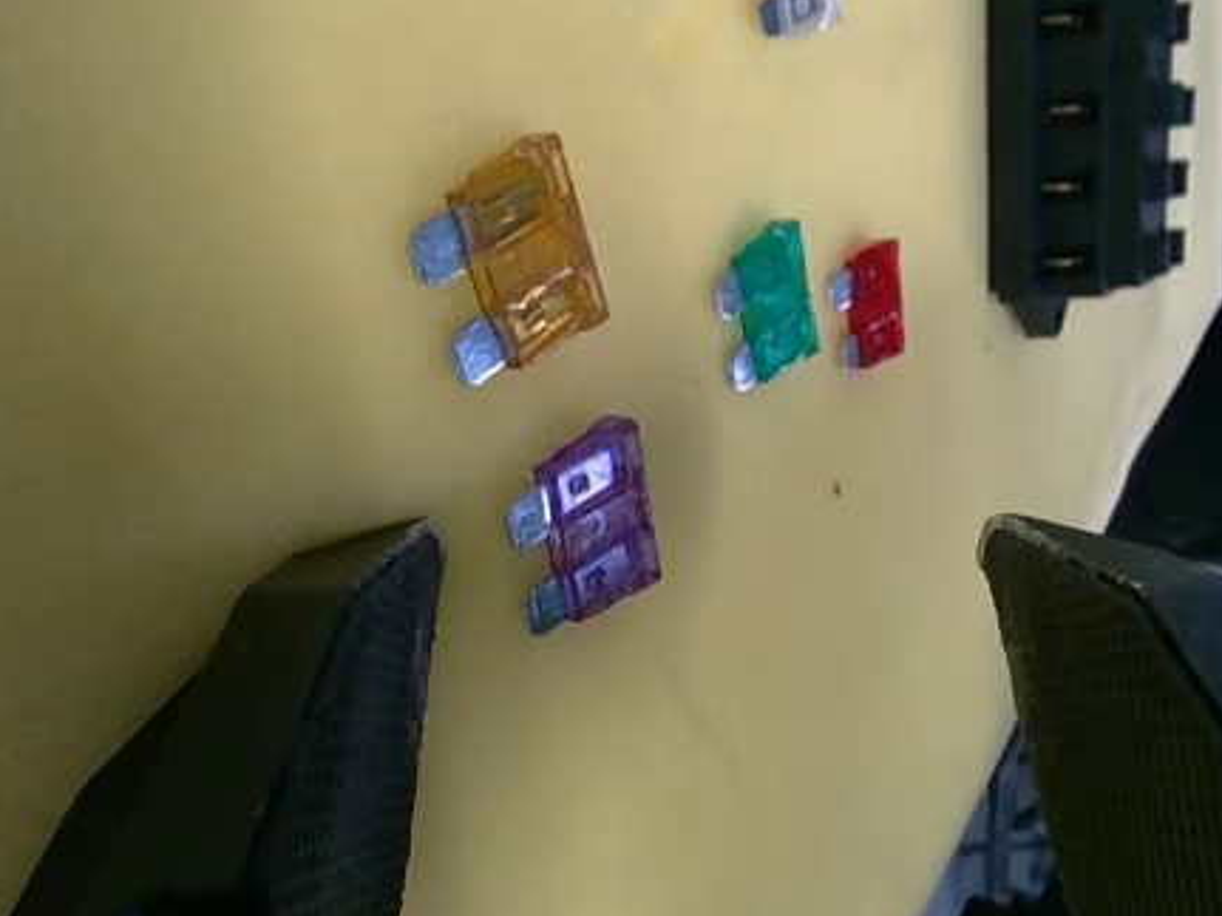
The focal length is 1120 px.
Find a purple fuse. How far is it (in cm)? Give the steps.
Pixel: (596, 517)
Edges: (570, 444), (598, 612)
Size in pixels = sqrt((598 - 570)^2 + (612 - 444)^2) = 170 px
Real size: about 1.7 cm
Distance from the camera = focal length * real size / size in pixels = 1120 * 1.7 / 170 = 11.2 cm
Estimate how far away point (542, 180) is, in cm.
10.0
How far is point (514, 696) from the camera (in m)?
0.105
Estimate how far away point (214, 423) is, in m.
0.079
